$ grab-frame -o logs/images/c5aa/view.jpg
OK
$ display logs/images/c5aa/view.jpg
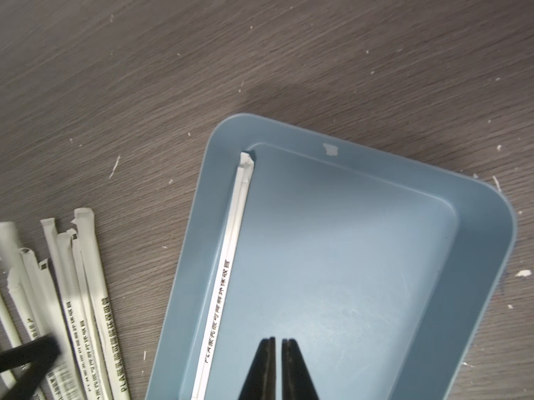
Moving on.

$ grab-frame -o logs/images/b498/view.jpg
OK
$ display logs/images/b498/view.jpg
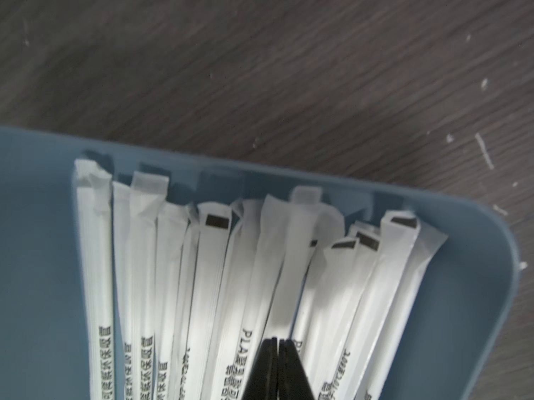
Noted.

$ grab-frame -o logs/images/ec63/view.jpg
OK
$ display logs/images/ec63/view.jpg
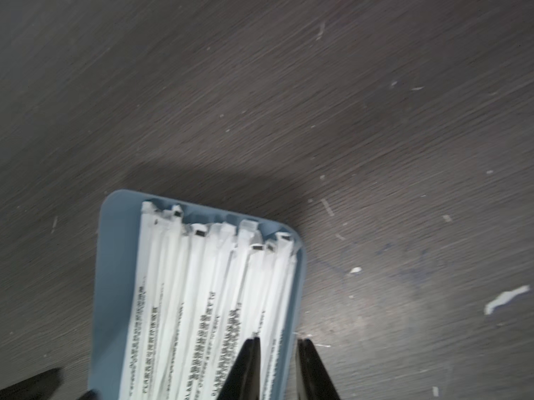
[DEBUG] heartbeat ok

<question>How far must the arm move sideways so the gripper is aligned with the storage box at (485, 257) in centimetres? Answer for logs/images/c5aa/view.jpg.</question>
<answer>right 11.9 centimetres</answer>
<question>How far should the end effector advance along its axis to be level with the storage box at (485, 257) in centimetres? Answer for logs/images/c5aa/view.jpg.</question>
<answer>about 5.5 centimetres</answer>
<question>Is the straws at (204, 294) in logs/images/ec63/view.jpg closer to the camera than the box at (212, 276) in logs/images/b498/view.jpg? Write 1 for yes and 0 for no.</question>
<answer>0</answer>
